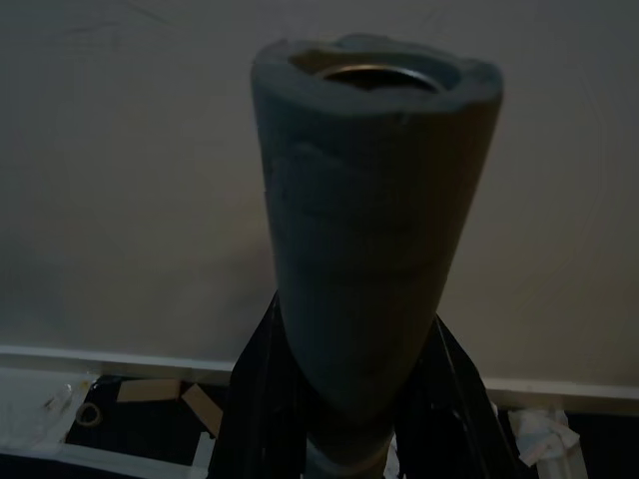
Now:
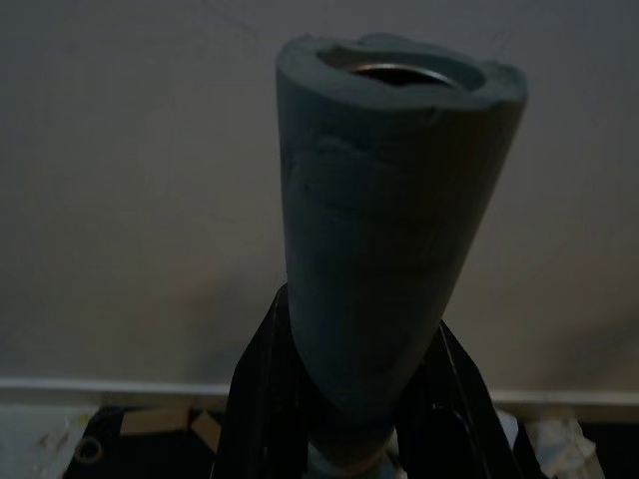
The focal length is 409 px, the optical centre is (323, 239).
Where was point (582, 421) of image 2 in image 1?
[567, 412]
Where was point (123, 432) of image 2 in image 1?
[119, 400]
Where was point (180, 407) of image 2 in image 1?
[173, 379]
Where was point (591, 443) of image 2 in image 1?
[575, 434]
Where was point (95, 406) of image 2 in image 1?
[95, 375]
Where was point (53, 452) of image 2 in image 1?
[57, 414]
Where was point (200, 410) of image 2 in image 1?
[191, 382]
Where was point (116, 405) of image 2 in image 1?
[114, 375]
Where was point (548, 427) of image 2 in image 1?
[532, 416]
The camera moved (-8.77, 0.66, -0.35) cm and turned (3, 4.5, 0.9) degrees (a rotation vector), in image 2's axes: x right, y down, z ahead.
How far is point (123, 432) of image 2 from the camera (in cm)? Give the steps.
Match in image 1: (119, 400)
Lens distortion: small
Corrected for the turn = (119, 400) rotated by (-3, -4.5, -0.9) degrees = (75, 437)
Disparity in x = 75 − 123 = -48 px
Pixels from centre = 75 − 323 = -248 px
Depth = (focal length × move right − pixels from centre × move ahead) / disparity = (409 × (-8.77) − (-248) × (-0.35)) / (-48) = (-3586.93 − 86.8) / (-48) = -3673.73 / (-48) = 76.5 cm
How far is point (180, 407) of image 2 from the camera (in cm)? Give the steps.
Match in image 1: (173, 379)
Lens distortion: small
Corrected for the turn = (173, 379) rotated by (-3, -4.5, -0.9) degrees = (134, 411)
Disparity in x = 134 − 180 = -46 px
Pixels from centre = 134 − 323 = -189 px
Depth = (focal length × move right − pixels from centre × move ahead) / disparity = (409 × (-8.77) − (-189) × (-0.35)) / (-46) = (-3586.93 − 66.15) / (-46) = -3653.08 / (-46) = 79.4 cm
